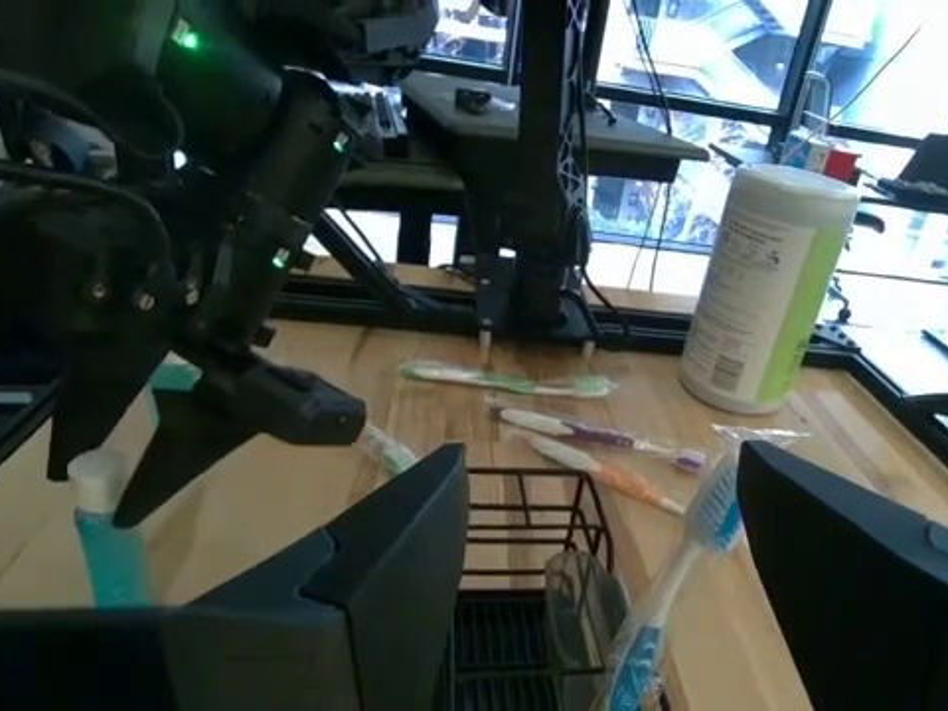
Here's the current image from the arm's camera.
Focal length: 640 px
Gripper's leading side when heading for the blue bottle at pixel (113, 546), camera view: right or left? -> left
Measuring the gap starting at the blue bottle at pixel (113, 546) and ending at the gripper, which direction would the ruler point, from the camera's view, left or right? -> right
